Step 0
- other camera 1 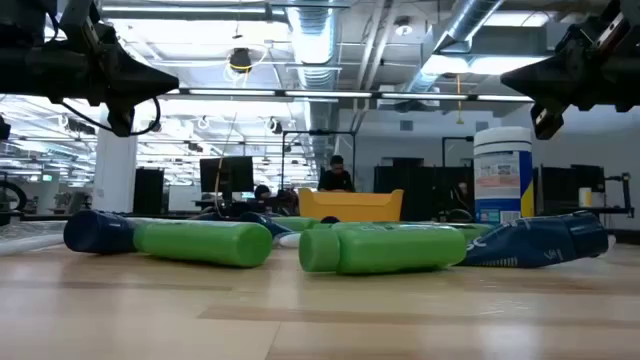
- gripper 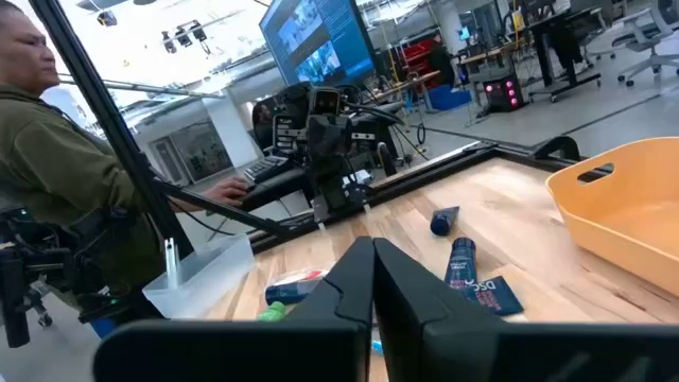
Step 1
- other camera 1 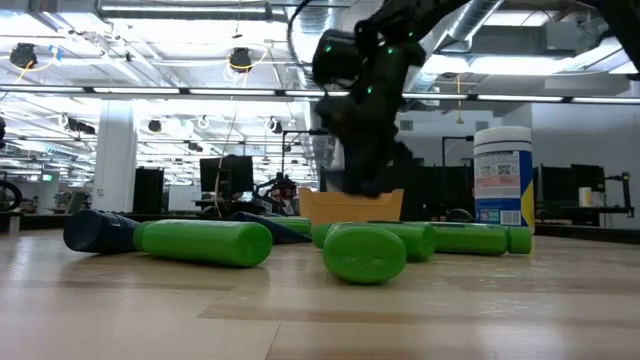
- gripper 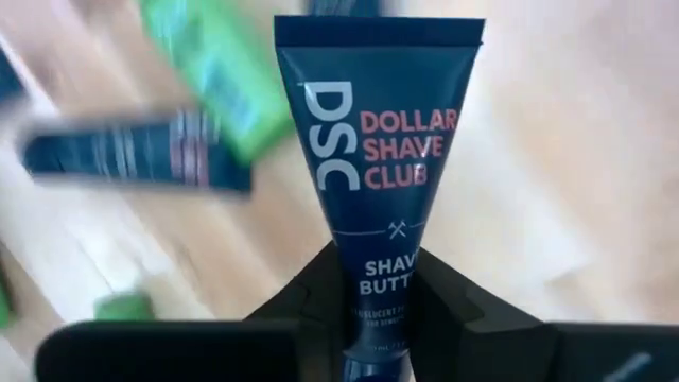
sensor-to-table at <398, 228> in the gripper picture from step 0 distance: 24 inches
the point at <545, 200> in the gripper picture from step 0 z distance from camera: 20 inches
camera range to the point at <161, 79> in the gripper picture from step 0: 193 inches
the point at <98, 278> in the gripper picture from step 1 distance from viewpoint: 8 inches
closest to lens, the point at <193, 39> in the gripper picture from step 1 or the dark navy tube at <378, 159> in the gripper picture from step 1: the dark navy tube at <378, 159> in the gripper picture from step 1
